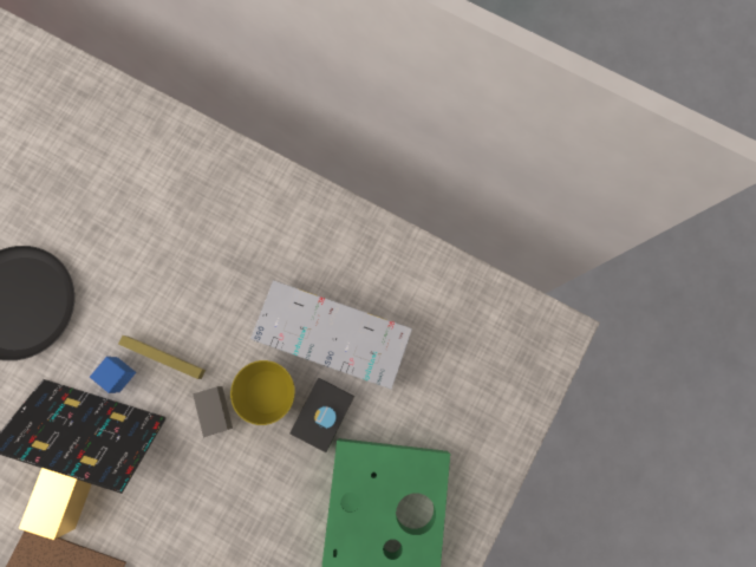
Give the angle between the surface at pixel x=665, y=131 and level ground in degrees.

approximately 90°

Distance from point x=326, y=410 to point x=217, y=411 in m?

approximately 0.138 m

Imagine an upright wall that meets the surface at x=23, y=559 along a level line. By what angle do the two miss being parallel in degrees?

approximately 78°

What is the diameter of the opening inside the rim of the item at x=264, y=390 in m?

approximately 0.078 m

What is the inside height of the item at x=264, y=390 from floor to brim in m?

approximately 0.030 m

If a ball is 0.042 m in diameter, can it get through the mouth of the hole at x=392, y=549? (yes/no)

no

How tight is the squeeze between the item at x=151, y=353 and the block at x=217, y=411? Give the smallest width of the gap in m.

approximately 0.017 m

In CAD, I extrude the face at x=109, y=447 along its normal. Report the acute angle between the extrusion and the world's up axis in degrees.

approximately 35°

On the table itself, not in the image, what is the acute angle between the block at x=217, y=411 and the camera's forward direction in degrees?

approximately 17°

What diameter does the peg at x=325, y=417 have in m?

approximately 0.026 m

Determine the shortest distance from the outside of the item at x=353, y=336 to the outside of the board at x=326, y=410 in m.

approximately 0.018 m

